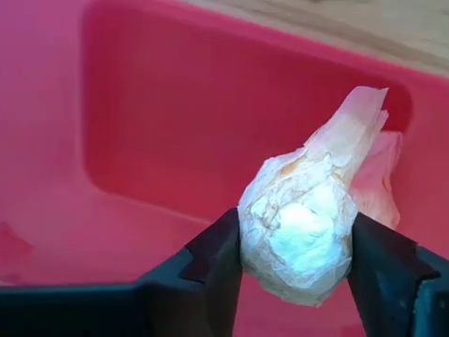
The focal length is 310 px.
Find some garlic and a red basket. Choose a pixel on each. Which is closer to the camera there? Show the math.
Garlic: at (305, 215), depth ≈ 8.5 cm
Red basket: at (151, 140), depth ≈ 16.3 cm
Comparison: 8.5 < 16.3
Answer: garlic
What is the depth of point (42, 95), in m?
0.159
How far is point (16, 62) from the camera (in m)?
0.152
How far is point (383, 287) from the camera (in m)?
0.073
